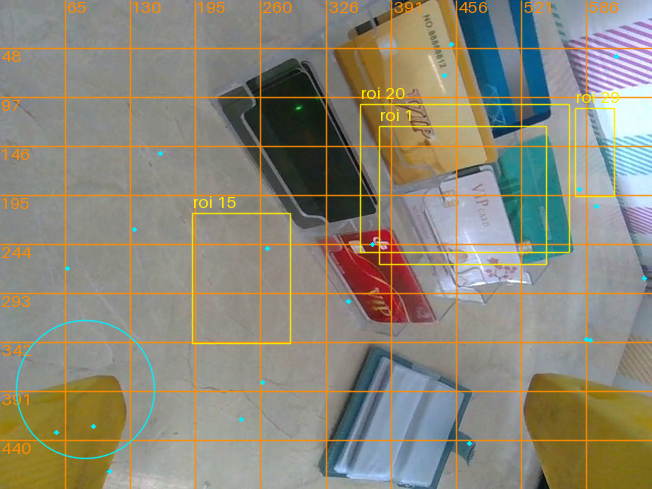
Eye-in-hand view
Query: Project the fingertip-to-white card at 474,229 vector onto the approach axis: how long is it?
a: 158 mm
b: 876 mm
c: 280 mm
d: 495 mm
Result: a: 158 mm
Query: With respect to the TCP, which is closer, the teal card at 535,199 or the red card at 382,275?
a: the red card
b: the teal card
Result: a: the red card
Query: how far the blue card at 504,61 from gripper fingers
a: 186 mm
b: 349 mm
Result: a: 186 mm
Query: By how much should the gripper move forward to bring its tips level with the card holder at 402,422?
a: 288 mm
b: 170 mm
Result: b: 170 mm
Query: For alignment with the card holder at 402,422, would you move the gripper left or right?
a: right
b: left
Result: a: right
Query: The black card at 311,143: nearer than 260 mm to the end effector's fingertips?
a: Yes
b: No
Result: a: Yes
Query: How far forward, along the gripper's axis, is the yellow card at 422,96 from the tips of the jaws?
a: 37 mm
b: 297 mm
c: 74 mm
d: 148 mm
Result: d: 148 mm
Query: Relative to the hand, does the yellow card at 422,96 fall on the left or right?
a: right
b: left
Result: a: right
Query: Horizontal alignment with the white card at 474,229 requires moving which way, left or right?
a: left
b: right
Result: b: right
